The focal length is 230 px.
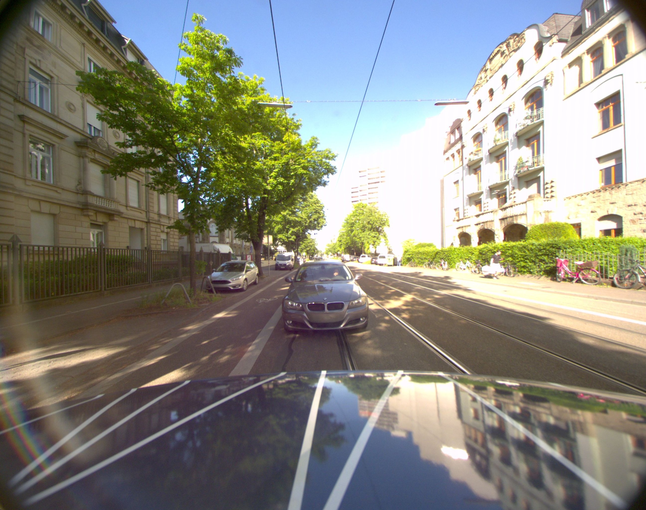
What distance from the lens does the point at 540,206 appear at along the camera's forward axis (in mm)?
16111

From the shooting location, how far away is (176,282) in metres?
13.5

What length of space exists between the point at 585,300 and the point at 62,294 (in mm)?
17798

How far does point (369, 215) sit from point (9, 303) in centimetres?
4232

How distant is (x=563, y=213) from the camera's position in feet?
52.6

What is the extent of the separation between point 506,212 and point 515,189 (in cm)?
265

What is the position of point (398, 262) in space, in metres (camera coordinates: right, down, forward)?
(9.59, 0.66, 29.48)

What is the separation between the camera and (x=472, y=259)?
19.4 metres

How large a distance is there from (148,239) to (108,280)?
11.7 metres

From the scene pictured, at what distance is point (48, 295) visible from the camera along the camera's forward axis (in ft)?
24.9

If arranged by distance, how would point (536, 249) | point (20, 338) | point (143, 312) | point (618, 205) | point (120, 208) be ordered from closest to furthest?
point (20, 338), point (143, 312), point (536, 249), point (618, 205), point (120, 208)

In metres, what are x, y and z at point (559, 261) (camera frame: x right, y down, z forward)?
(11.29, 0.20, 10.88)

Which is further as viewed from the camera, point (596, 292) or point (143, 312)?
point (596, 292)

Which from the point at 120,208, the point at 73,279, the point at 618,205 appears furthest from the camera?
the point at 120,208

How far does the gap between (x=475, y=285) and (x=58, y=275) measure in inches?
713

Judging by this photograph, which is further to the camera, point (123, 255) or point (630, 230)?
point (630, 230)

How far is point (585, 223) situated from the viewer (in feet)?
48.6

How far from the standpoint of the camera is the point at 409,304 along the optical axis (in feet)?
24.9

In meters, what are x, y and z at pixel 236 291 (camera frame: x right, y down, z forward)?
(-4.08, 1.58, 10.58)

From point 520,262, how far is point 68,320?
19.3 meters

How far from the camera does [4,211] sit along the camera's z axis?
10375 mm

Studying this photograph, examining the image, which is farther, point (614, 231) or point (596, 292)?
point (614, 231)

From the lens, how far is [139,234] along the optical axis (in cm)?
1900
